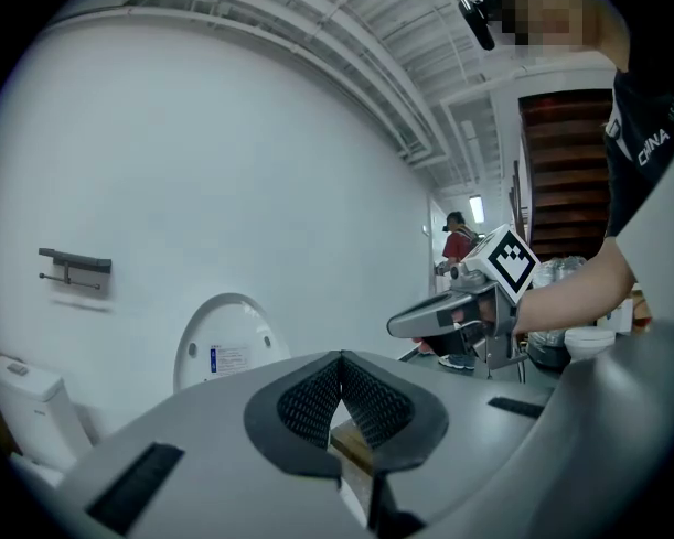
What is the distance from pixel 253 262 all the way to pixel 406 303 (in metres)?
1.403

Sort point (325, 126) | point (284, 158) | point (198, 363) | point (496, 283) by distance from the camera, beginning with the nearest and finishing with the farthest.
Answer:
point (496, 283), point (198, 363), point (284, 158), point (325, 126)

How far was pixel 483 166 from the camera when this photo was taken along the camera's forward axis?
1569mm

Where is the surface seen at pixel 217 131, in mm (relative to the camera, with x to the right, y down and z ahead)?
(-544, -622, 530)

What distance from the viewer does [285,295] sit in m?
0.754

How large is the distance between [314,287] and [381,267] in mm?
621

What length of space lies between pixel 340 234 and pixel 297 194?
1.121 ft

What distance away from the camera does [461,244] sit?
133.0 cm

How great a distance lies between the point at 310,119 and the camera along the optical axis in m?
0.861

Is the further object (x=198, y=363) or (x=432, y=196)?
(x=432, y=196)

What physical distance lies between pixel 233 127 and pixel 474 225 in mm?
4871

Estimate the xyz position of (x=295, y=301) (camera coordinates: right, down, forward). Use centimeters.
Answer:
(-20.3, 15.5, 78.6)

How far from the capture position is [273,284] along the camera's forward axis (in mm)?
720

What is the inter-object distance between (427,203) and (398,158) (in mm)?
840

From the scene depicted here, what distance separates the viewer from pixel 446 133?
130.7cm

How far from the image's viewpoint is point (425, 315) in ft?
0.536

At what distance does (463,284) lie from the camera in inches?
6.99

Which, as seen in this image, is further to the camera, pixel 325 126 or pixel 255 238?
pixel 325 126

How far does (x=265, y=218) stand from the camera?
70.1cm

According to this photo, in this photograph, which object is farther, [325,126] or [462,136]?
[462,136]

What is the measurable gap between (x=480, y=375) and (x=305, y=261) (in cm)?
178.4

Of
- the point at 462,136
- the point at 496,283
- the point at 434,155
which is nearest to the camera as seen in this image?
the point at 496,283

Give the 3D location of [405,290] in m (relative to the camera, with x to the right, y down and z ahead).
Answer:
(0.661, 0.205, 1.531)
